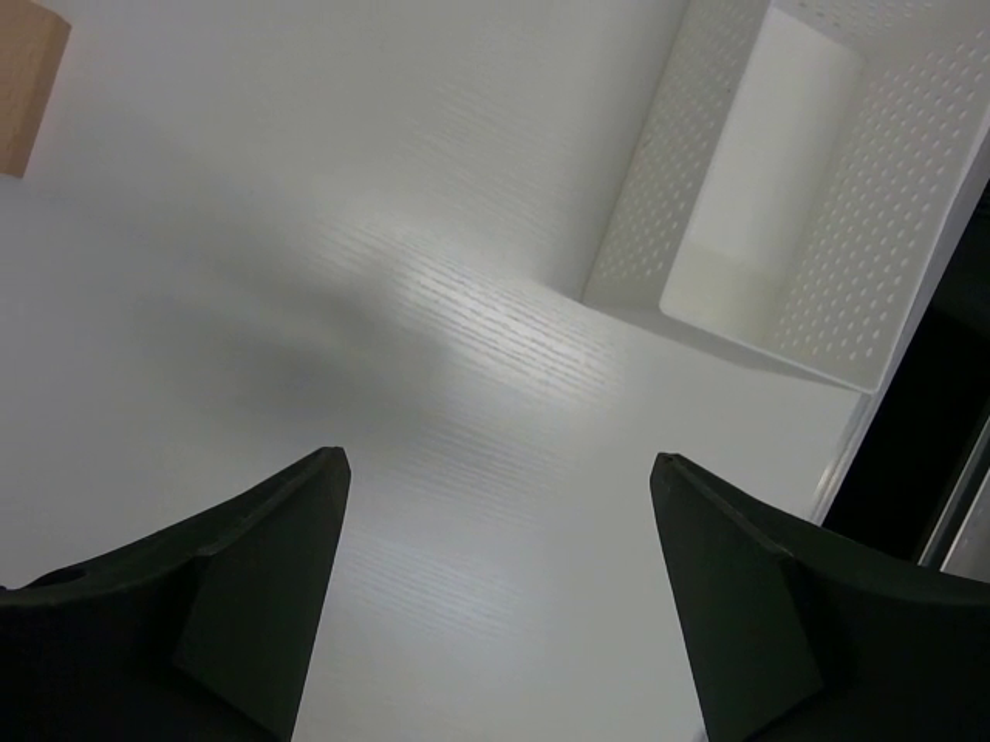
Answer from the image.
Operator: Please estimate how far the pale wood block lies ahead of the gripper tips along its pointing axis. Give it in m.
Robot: Roughly 0.193 m ahead of the tips.
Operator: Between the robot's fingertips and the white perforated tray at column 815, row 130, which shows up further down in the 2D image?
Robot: In the 2D image, the robot's fingertips appear further down.
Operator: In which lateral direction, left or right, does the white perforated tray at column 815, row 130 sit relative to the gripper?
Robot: From what I can see, right.
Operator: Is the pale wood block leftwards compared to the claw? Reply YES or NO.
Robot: YES
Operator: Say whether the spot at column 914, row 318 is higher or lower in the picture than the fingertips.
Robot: In the picture, the spot at column 914, row 318 appears higher than the fingertips.
